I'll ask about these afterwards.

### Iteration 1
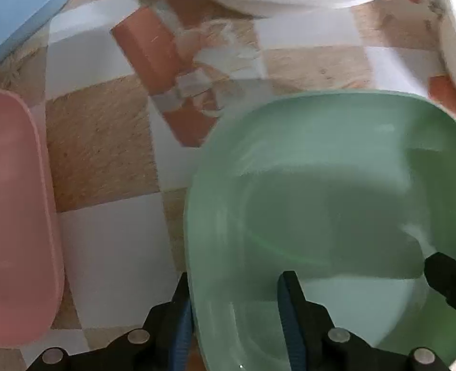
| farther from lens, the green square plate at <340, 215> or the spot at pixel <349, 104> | The green square plate at <340, 215> |

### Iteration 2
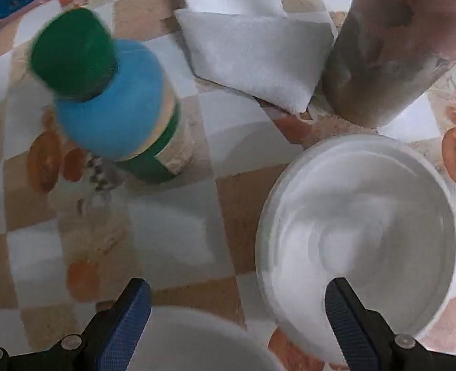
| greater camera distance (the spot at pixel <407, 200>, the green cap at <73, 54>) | The spot at pixel <407, 200> |
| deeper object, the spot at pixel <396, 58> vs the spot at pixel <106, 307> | The spot at pixel <106, 307> |
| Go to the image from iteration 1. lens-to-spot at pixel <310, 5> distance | 14.1 cm |
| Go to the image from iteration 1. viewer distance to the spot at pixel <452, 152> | 11.4 cm |
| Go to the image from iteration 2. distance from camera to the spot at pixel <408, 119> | 19.7 cm |
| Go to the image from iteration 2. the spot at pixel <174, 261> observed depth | 18.8 cm |
